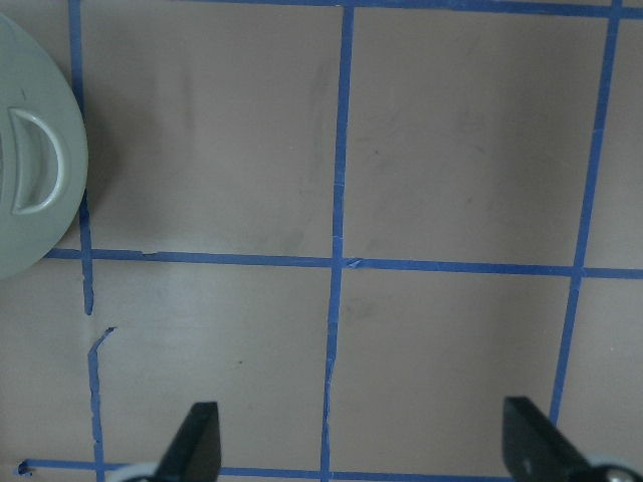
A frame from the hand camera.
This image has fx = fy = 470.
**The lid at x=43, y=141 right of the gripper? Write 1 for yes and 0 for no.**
0

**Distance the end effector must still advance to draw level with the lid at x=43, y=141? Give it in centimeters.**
18.6 centimeters

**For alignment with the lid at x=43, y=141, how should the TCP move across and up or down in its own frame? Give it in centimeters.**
left 21.6 centimeters and up 11.2 centimeters

